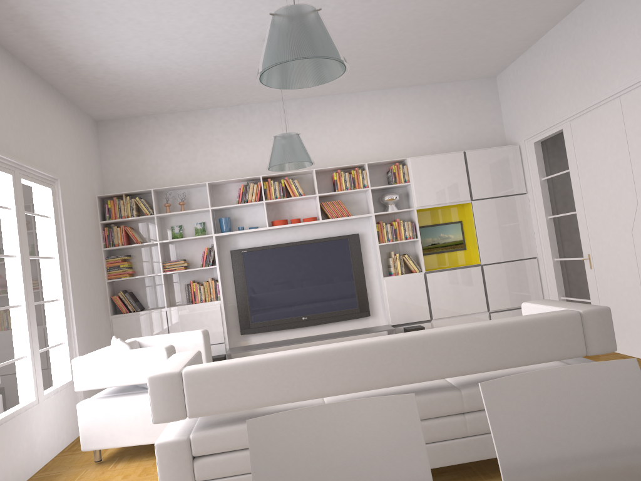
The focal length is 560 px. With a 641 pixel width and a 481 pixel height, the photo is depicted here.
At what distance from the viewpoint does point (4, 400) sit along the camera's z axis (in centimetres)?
408

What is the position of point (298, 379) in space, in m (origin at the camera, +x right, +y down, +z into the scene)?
(-0.12, 0.82, 3.00)

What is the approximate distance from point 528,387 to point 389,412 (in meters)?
0.41

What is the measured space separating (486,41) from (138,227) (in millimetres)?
4712

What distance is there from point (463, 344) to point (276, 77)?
5.80ft

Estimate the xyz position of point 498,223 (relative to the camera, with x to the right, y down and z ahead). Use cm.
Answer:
(227, -6, 708)

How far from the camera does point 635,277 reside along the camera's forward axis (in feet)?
17.1

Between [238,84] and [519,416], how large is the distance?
18.4 ft

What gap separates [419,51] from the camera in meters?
6.20

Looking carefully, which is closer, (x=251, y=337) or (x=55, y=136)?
(x=55, y=136)

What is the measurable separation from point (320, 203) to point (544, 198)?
275cm

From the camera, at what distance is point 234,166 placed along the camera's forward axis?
7259mm

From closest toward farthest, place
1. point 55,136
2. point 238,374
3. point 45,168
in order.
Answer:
point 238,374, point 45,168, point 55,136

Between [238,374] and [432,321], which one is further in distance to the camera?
[432,321]

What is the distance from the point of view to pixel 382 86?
732 centimetres

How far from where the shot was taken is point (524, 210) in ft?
23.4

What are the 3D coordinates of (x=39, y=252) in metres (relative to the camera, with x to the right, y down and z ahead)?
(-2.54, 0.22, 5.03)

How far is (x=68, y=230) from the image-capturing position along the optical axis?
5673 mm

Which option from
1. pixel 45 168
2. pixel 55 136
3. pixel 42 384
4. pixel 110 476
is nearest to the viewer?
pixel 110 476

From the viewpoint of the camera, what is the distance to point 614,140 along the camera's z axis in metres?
5.25

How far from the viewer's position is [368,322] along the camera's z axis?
23.5 feet

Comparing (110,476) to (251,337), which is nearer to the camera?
(110,476)

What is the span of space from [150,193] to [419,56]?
12.2ft
